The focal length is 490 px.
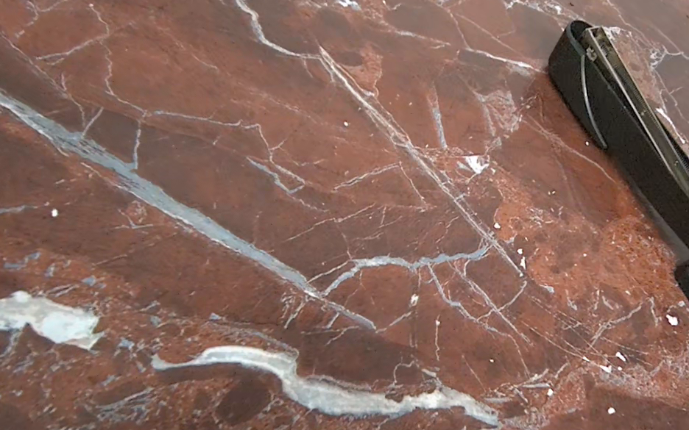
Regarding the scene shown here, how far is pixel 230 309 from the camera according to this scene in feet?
0.607

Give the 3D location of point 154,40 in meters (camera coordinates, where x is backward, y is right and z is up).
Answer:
(-0.234, -0.078, 0.068)

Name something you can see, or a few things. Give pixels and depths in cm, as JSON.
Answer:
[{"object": "stapler", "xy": [629, 148], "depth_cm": 25.1}]

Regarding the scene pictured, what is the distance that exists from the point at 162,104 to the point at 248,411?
12.2 cm

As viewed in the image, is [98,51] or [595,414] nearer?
[595,414]

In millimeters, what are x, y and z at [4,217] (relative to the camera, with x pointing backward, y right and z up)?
(-185, -111, -2)

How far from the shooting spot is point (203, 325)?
7.10 inches

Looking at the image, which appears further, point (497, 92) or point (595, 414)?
point (497, 92)

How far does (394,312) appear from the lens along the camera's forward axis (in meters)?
0.197

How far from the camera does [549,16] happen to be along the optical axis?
0.315 metres

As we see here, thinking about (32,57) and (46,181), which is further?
(32,57)

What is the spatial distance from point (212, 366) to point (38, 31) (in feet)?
0.477

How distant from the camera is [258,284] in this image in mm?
192

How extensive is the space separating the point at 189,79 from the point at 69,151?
55mm

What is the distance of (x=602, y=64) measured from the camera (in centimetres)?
25.8

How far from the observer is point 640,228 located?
24.9 centimetres

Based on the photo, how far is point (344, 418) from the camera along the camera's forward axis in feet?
0.571

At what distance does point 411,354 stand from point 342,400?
0.032 m
